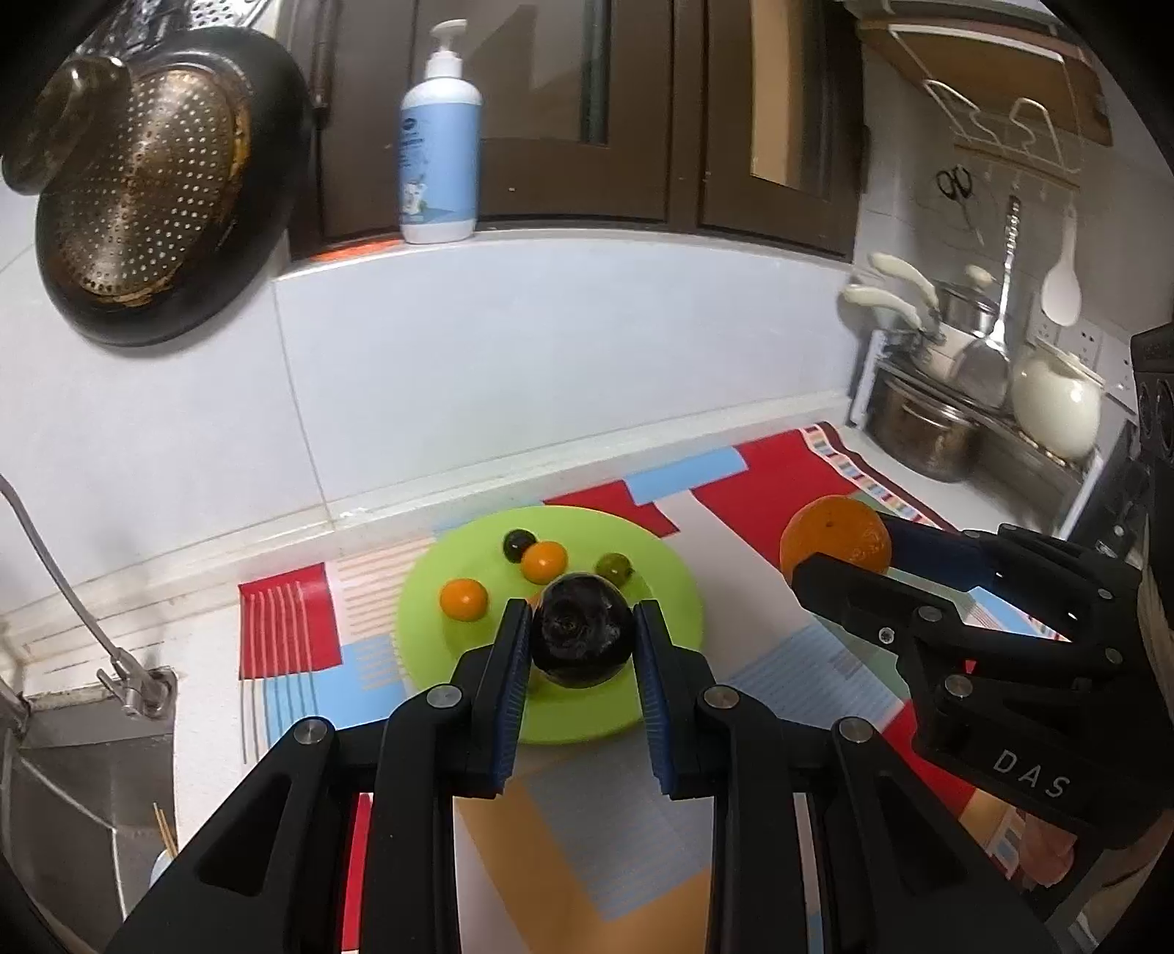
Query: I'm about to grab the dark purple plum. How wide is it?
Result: About 2.6 centimeters across.
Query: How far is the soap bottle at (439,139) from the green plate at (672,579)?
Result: roughly 36.7 centimeters
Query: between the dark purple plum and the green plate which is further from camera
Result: The green plate is further away.
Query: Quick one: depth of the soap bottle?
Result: Somewhere near 22.5 centimeters.
